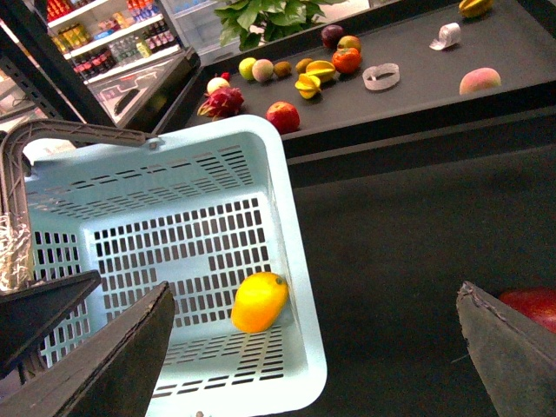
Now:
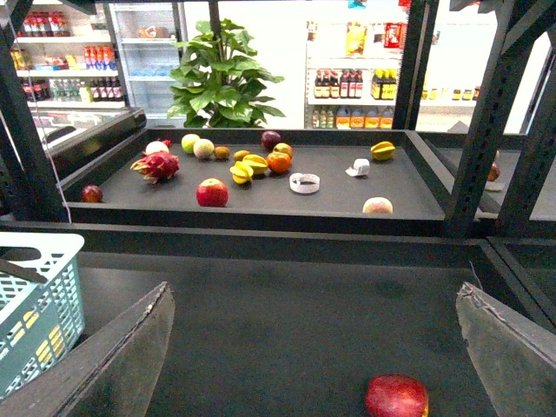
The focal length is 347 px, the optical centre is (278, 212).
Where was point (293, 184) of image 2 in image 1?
[368, 82]
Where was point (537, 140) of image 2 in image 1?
out of view
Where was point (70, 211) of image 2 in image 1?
hidden
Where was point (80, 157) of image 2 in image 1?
[152, 115]
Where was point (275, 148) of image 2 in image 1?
[339, 45]
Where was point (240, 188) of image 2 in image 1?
[310, 104]
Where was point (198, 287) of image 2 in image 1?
hidden
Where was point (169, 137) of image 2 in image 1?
[226, 69]
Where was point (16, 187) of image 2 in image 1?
hidden
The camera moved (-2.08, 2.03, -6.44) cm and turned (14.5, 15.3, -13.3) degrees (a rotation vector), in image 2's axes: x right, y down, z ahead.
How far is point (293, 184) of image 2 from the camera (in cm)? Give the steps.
In image 1: (368, 82)
Lens distortion: small
Corrected for the turn = (368, 82) rotated by (-14.5, -15.3, 13.3) degrees = (287, 189)
Shift in x = 287 - 293 = -6 px, too small to triangulate
Depth ≈ 111.5 cm
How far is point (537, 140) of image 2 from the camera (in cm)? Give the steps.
In image 1: out of view, so can't triangulate
Depth ≈ 69.7 cm
